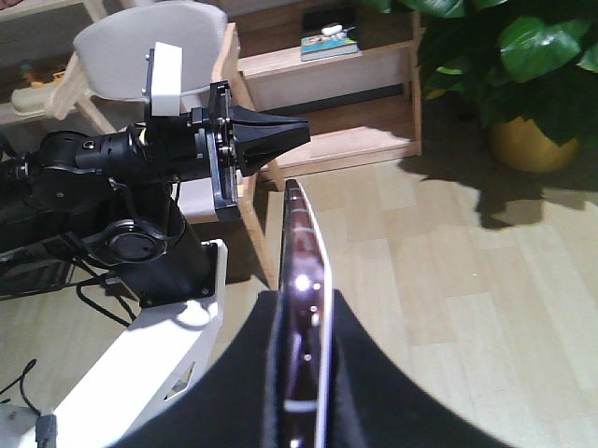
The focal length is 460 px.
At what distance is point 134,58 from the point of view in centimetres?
136.0

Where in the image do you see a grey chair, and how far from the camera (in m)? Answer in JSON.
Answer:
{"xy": [140, 43], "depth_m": 1.345}

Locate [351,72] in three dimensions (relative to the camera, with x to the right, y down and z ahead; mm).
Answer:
(193, -545, 1844)

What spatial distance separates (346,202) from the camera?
5.518 ft

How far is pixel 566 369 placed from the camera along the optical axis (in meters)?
1.17

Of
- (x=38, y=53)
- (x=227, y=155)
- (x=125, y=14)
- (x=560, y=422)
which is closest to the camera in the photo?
(x=227, y=155)

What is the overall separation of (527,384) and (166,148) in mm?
1119

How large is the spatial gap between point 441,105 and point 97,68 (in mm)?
1300

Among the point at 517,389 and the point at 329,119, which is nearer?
the point at 517,389

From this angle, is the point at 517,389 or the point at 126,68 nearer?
the point at 517,389

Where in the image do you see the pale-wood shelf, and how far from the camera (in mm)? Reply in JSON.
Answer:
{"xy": [347, 148], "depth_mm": 1784}

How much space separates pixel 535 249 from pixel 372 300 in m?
0.51

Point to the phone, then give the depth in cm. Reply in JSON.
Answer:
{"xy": [301, 232], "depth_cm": 12.9}

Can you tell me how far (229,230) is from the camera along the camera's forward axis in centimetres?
170.3

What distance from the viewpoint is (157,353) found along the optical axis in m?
0.51

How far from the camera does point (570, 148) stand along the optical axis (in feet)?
4.88

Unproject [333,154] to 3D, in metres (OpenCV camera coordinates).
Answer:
(0.116, -0.211, 1.778)

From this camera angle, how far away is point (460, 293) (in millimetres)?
1357

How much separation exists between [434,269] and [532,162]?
1.635 ft

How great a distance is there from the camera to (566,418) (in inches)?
43.03
